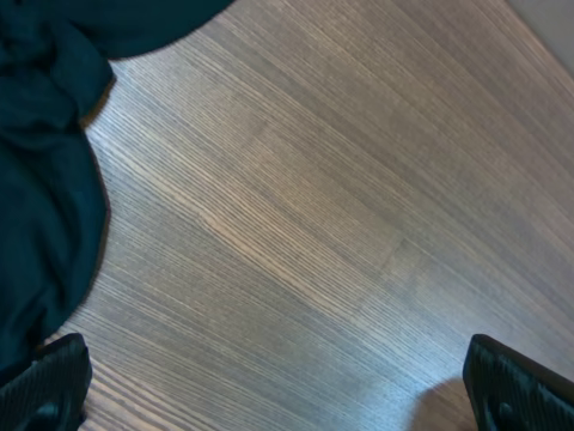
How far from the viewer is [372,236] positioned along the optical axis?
0.35m

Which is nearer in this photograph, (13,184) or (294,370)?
(13,184)

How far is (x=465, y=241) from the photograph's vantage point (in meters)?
0.39

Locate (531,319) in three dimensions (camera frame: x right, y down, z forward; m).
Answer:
(0.262, 0.111, 0.417)

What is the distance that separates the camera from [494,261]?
401mm

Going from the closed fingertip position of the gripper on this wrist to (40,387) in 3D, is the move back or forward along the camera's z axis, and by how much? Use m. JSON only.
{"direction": "back", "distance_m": 0.020}

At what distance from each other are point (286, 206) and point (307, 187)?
0.03 metres

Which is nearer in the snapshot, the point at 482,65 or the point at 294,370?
the point at 294,370

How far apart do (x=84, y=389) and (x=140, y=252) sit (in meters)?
0.21

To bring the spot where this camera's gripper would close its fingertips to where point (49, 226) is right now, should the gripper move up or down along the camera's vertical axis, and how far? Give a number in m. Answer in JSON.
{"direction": "up", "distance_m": 0.026}

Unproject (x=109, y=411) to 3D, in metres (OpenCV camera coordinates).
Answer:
(-0.129, 0.142, 0.277)

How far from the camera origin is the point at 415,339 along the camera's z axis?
36.6cm

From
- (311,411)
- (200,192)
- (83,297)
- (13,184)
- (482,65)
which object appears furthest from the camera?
(482,65)

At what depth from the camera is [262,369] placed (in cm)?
31.6

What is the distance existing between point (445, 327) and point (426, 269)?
0.06m

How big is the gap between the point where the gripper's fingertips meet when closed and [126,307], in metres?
0.22

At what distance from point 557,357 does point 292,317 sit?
32.0 cm

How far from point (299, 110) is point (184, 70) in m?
0.10

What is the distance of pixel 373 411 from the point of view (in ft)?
1.15

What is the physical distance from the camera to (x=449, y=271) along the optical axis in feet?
1.25

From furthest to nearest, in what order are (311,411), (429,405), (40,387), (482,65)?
1. (482,65)
2. (429,405)
3. (311,411)
4. (40,387)

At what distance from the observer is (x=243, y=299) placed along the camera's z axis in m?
0.31

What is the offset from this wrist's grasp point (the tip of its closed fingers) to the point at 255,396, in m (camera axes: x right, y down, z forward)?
(-0.023, 0.113, 0.218)

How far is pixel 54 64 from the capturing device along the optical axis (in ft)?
0.85

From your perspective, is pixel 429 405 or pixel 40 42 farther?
pixel 429 405

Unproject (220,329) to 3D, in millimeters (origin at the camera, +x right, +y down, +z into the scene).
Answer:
(-53, 90, 305)
